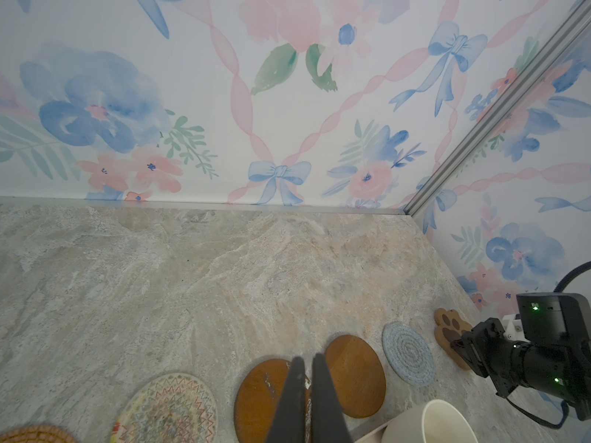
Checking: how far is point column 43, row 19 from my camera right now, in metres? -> 0.284 m
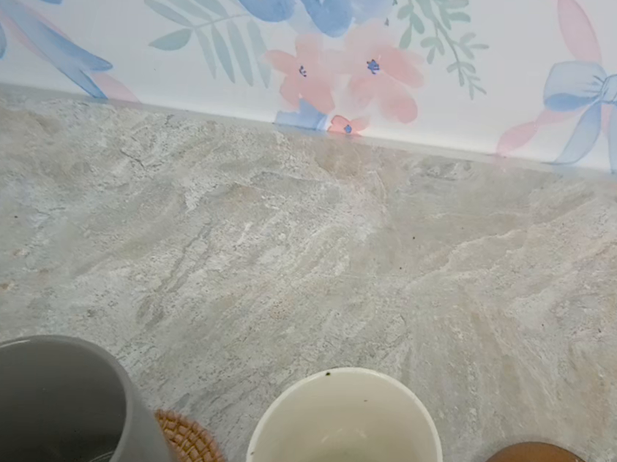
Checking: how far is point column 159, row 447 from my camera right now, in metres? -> 0.247 m
